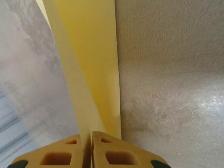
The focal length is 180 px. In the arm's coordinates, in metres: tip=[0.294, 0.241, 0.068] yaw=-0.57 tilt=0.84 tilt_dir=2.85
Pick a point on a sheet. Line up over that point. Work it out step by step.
Sheet: at (89, 29)
Spot straight below the gripper: (147, 91)
Error right in the image ≈ -0.049 m
Error up in the image ≈ 0.033 m
Image right, in the arm's axes = (cos(yaw), sin(yaw)) = (cos(-0.57), sin(-0.57)) = (0.842, -0.540)
Image up, in the arm's axes = (-sin(yaw), cos(yaw)) = (0.540, 0.842)
Move = error right × image right + error up × image up = -0.049 × (0.842, -0.540) + 0.033 × (0.540, 0.842) = (-0.023, 0.054) m
Target = tip + move = (0.294, 0.241) + (-0.023, 0.054) = (0.271, 0.295) m
Distance to move = √((-0.023)² + 0.054²) = 0.059 m
Lined up to begin with (within 0.02 m)? 0.059 ≥ 0.02, so no
